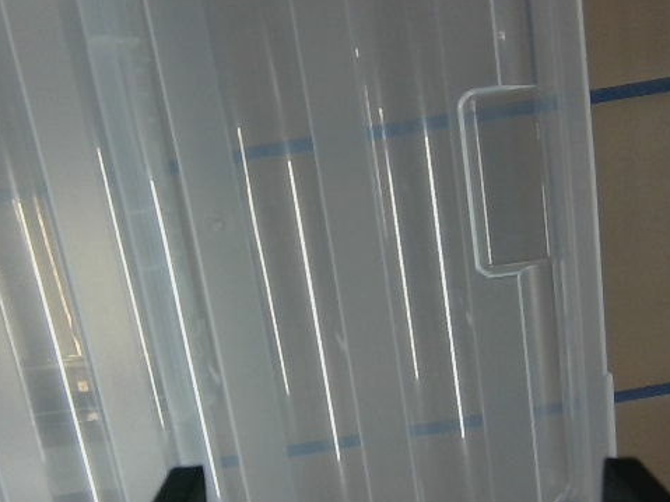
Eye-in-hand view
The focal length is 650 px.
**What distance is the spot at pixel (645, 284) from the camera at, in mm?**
503 mm

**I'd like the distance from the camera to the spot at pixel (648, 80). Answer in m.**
0.466 m

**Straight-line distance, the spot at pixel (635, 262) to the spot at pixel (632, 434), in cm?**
14.9 cm

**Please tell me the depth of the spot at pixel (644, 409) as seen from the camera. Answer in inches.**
20.8 in

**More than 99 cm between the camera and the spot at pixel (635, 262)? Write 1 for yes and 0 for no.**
0

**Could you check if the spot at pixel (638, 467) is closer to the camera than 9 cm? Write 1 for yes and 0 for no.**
0

